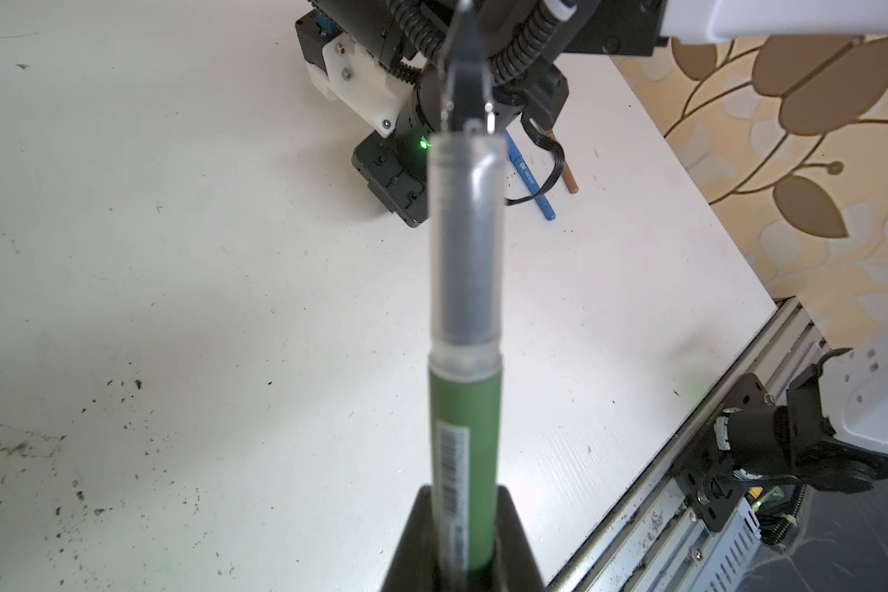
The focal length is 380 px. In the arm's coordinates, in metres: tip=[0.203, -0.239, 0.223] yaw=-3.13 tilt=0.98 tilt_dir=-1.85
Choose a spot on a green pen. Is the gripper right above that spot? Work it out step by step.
Green pen: pixel (463, 419)
Going straight down, the gripper lands at: (344, 498)
Offset right in the image ≈ -0.018 m, ignoring height (the point only appears right of the landing spot because of the viewpoint)
Offset up in the image ≈ 0.014 m
Image right, in the arm's axes = (cos(yaw), sin(yaw)) = (cos(-3.13), sin(-3.13)) = (-1.000, -0.012)
Image up, in the arm's axes = (-sin(yaw), cos(yaw)) = (0.012, -1.000)
Move = offset right · image right + offset up · image up = -0.018 · (-1.000, -0.012) + 0.014 · (0.012, -1.000) = (0.018, -0.014) m
New position = tip + move = (0.203, -0.239) + (0.018, -0.014) = (0.221, -0.253) m
Length of the move = √(0.018² + (-0.014)²) = 0.023 m
Lined up (within 0.02 m)? 0.023 ≥ 0.02, so no
